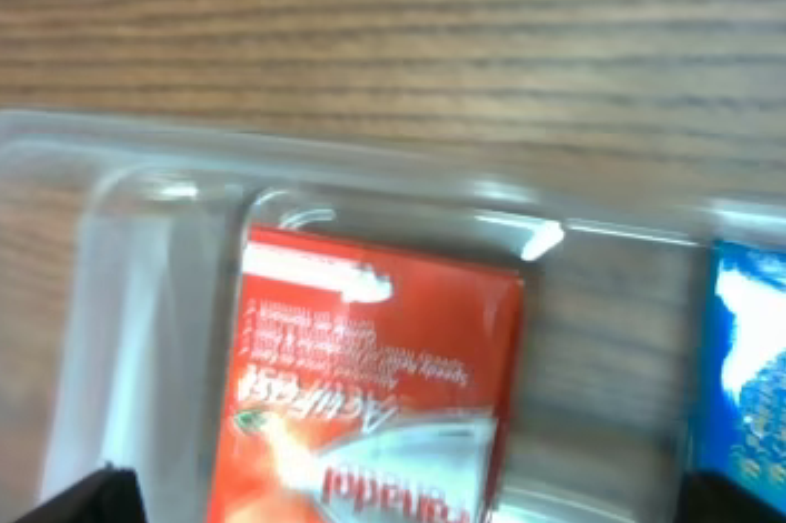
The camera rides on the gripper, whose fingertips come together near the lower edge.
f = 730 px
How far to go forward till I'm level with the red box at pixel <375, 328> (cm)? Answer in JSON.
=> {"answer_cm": 7.7}
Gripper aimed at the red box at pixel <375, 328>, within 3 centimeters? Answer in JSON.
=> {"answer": true}
